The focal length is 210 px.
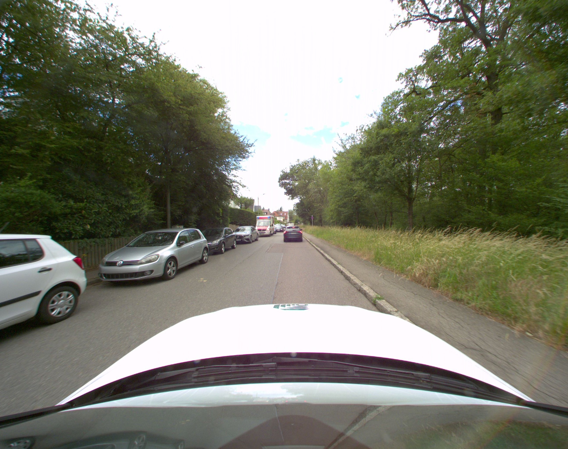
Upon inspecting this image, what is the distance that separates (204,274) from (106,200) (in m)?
5.36

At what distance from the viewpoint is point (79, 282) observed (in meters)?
3.84

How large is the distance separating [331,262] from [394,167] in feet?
20.9

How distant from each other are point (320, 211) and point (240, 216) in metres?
15.8

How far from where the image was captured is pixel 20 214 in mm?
5426

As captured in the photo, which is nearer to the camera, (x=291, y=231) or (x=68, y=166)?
(x=68, y=166)

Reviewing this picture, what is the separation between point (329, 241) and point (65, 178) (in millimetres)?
14451

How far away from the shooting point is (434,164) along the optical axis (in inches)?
528

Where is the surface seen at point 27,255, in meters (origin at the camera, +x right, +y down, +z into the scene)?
(-4.80, 0.59, 3.92)

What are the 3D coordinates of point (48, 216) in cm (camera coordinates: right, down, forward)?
(-714, -21, 633)

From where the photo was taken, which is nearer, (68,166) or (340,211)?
(68,166)

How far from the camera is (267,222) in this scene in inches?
1161

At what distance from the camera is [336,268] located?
24.4 ft

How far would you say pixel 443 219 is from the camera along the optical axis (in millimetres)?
11406

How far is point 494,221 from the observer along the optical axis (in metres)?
9.16

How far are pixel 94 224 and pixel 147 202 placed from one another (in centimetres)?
225

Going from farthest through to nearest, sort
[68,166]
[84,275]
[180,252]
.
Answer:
[68,166] > [180,252] > [84,275]

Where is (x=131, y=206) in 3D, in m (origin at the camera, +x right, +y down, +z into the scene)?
(-6.68, -0.70, 9.06)

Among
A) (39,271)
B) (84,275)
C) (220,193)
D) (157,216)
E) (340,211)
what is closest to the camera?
(39,271)

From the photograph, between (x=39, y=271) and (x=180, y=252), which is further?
(x=180, y=252)

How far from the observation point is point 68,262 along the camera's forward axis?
3708 mm

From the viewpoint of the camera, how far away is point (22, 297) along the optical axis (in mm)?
2993

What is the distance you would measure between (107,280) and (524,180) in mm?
14888
